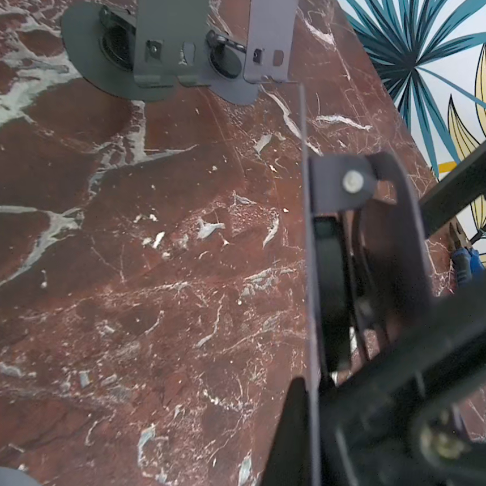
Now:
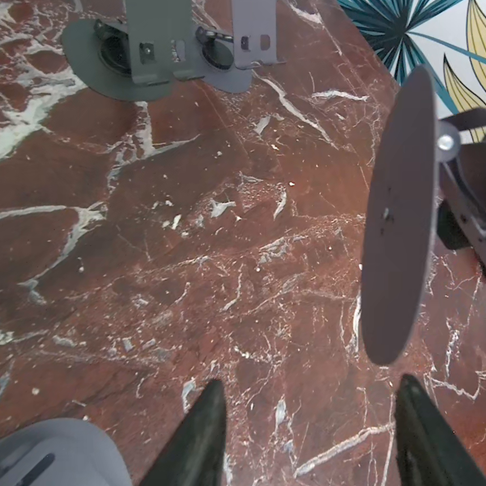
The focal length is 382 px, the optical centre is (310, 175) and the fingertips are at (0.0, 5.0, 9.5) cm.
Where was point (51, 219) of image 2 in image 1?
[17, 222]
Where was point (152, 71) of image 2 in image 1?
[156, 72]
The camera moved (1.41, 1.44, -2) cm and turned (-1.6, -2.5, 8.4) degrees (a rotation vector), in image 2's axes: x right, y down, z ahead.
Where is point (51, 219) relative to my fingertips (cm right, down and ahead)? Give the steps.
Same point in image 1: (17, 222)
Lens distortion: small
Without the rotation = (17, 222) rotated by (1.6, 2.5, -8.4) degrees = (53, 250)
Parallax in y = 250 - 219 = 31 px
Pixels from centre = 250 - 175 = 75 px
Depth = (focal length × move down - pixels from centre × move ahead) / parallax = (382 × 1.44 - 75 × (-2)) / 31 = (550.08 - (-150)) / 31 = 700.08 / 31 = 22.6 cm
Right of the camera ≈ -15.4 cm
Down from the camera ≈ 2.4 cm
From the fingertips = (right, down, depth) - fingertips = (-15.4, 2.4, 22.6) - (0.0, 5.0, 9.5) = (-15.4, -2.6, 13.1) cm
Would the fingertips close on that exact spot? no
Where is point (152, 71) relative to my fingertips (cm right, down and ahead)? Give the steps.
Same point in image 1: (156, 72)
Lens distortion: small, but non-square pixels can throw off triangulation
Depth ≈ 28.8 cm
Right of the camera ≈ -11.9 cm
Down from the camera ≈ -7.3 cm
From the fingertips = (right, down, depth) - fingertips = (-11.9, -7.3, 28.8) - (0.0, 5.0, 9.5) = (-11.9, -12.3, 19.3) cm
Would the fingertips close on that exact spot? no
